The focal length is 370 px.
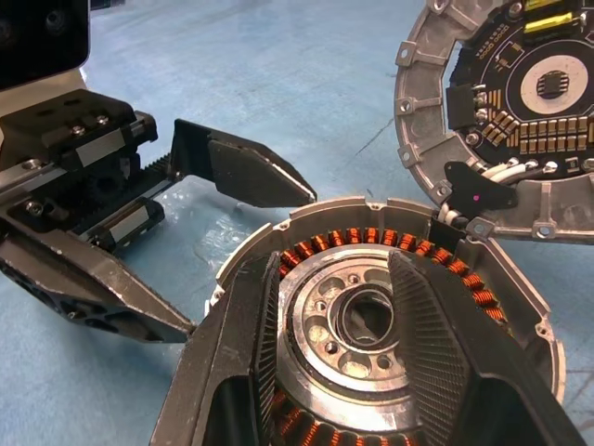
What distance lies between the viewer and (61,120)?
0.436 feet

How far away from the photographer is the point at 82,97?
0.147 m

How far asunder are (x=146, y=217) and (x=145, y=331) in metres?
0.077

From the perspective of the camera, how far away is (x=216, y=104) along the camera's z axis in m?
0.284

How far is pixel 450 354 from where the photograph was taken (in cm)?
6.6

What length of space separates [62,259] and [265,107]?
19.5cm

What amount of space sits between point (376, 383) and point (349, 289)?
0.029 meters

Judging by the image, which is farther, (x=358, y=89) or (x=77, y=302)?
(x=358, y=89)

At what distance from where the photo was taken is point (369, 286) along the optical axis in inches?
4.65

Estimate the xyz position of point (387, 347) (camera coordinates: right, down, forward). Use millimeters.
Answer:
(27, 36, 106)

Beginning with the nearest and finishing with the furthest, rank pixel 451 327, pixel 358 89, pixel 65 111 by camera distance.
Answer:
pixel 451 327 < pixel 65 111 < pixel 358 89

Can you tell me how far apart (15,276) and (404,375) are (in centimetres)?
11.9

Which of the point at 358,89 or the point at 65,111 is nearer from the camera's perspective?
the point at 65,111

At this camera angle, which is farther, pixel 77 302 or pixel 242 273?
pixel 77 302

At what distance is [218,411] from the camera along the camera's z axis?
57mm

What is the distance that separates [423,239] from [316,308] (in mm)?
50

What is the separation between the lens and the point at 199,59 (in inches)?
14.04

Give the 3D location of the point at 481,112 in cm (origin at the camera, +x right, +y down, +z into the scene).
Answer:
(6.2, -3.7, 12.0)

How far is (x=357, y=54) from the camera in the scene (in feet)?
1.042

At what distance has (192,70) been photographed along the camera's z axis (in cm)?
33.9

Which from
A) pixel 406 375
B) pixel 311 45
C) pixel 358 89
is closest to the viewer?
pixel 406 375

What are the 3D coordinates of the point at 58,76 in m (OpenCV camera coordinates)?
(-0.089, -0.056, 0.138)
